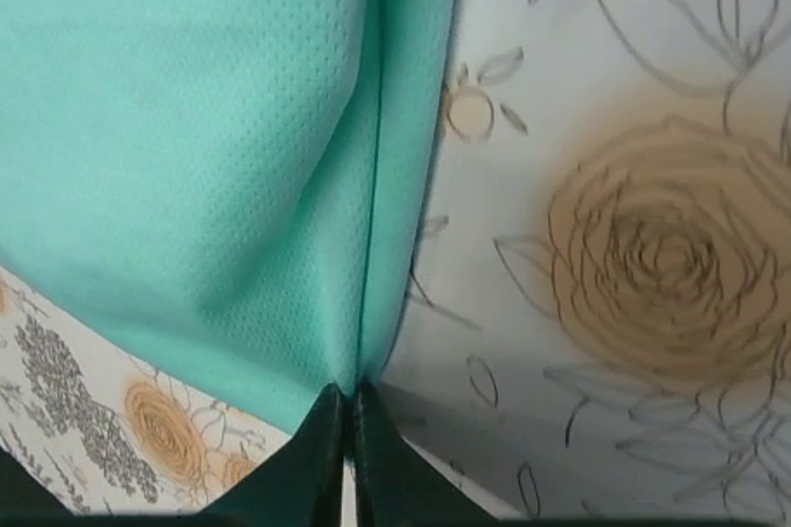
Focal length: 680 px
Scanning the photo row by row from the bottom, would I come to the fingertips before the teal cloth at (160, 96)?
yes
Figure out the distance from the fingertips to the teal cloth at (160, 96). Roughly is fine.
approximately 7 cm
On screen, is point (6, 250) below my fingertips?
no
